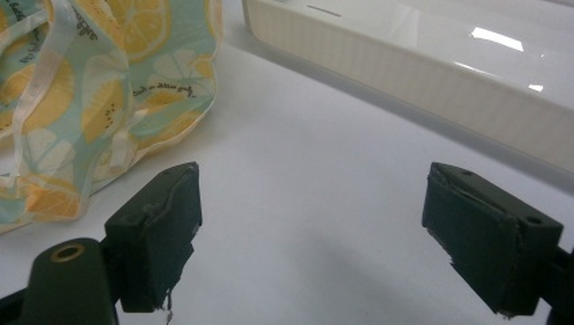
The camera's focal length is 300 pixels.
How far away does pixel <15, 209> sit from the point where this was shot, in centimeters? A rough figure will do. 13 centimeters
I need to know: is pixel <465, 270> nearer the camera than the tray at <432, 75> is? yes
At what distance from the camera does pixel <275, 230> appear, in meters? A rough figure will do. 0.15 meters
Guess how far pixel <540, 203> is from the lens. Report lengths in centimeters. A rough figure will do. 16 centimeters
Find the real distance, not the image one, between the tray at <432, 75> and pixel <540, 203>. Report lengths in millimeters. 93 millimeters
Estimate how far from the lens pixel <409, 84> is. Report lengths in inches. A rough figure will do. 7 inches
